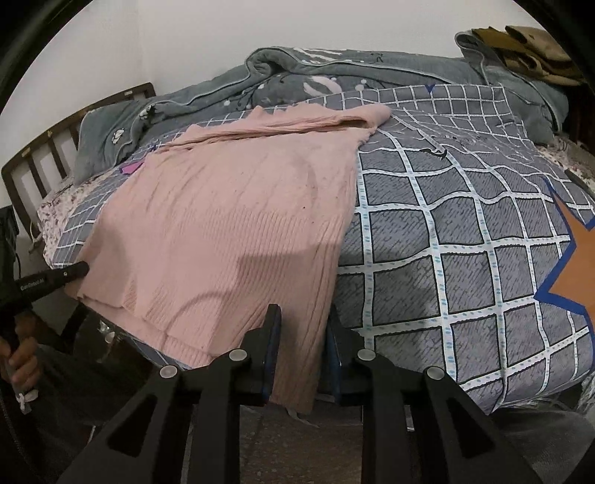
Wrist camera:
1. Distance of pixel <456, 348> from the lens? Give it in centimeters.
8.9
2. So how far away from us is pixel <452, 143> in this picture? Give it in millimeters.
183
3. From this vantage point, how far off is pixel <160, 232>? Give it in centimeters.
16.7
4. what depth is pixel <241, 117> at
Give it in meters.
0.482
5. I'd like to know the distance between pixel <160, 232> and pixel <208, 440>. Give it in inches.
6.8
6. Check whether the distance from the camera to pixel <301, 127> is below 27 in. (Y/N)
Y
